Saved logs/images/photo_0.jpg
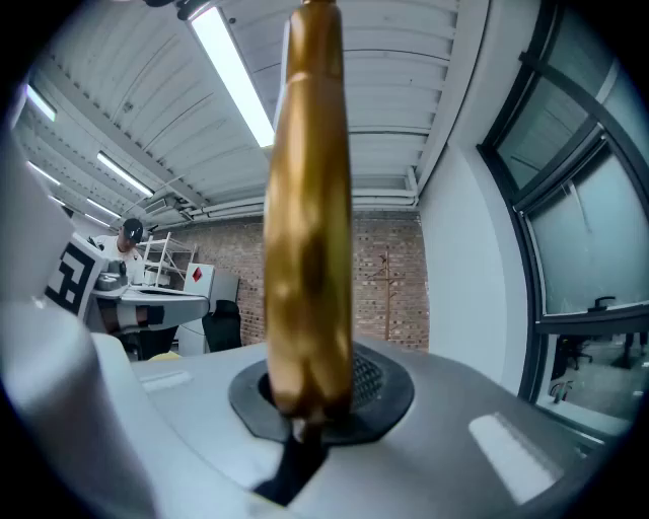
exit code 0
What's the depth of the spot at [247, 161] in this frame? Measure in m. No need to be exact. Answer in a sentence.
From the viewpoint of this photo, the spot at [247, 161] is 1.6 metres away.
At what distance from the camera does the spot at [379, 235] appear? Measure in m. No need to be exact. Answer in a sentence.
Relative to the camera, the spot at [379, 235] sits at a depth of 1.9 metres.
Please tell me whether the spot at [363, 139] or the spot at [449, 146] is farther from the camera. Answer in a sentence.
Comparing how far the spot at [363, 139] and the spot at [449, 146] are from the camera, the farther is the spot at [363, 139].
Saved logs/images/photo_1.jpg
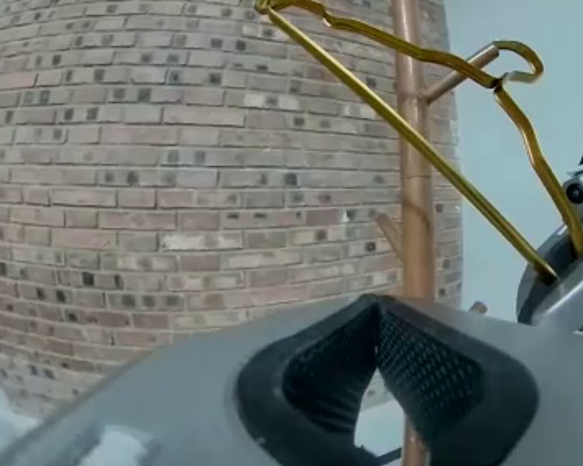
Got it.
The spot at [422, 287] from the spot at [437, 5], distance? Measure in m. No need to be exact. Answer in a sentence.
A string stretched from the spot at [422, 287] to the spot at [437, 5] would measure 1.2 metres.
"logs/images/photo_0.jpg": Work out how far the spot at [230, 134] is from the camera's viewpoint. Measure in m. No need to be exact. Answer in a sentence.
The spot at [230, 134] appears at a camera distance of 1.2 metres.
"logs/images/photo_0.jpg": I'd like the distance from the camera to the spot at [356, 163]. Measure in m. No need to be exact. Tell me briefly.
The depth at the spot at [356, 163] is 1.6 metres.
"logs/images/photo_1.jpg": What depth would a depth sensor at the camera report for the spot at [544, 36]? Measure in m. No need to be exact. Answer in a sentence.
By my estimate, the spot at [544, 36] is 0.3 metres from the camera.
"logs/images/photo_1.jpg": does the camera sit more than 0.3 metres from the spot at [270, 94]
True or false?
true
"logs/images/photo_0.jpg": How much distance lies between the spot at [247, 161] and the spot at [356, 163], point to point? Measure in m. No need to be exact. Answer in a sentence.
The segment joining the spot at [247, 161] and the spot at [356, 163] has a length of 1.3 metres.
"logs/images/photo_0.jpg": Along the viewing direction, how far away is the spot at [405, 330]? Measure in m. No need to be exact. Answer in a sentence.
The camera sees the spot at [405, 330] at a depth of 1.5 metres.
